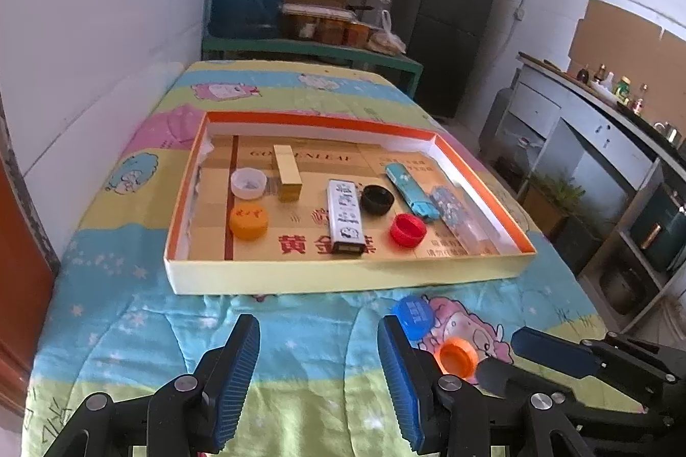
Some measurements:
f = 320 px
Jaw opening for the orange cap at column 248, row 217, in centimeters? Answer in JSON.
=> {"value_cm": 3.0}
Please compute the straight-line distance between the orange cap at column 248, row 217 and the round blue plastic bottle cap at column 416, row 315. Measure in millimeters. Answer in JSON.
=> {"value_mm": 139}
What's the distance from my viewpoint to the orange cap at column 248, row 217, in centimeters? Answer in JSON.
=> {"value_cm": 23.2}
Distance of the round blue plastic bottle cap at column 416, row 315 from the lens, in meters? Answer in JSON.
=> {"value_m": 0.196}
